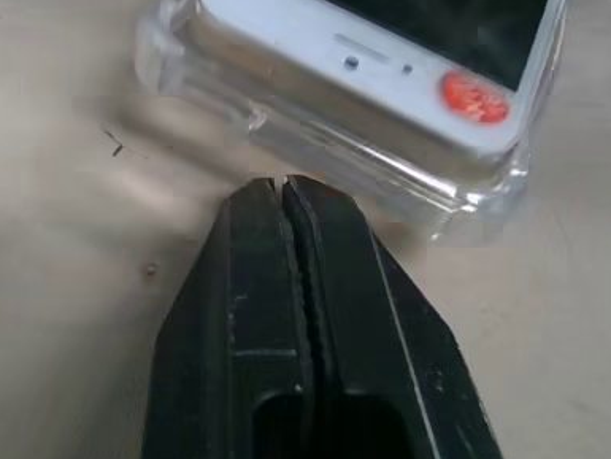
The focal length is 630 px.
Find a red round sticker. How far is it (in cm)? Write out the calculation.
Location: (465, 96)
Edge pixels: (442, 82), (504, 119)
Size in pixels = √((504 - 442)² + (119 - 82)²) = 72 px
Real size ≈ 1.1 cm
Depth = focal length · real size / size in pixels = 630 · 1.1 / 72 = 9.6 cm
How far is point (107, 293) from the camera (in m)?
0.09
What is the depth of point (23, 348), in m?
0.08
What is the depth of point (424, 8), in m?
0.11
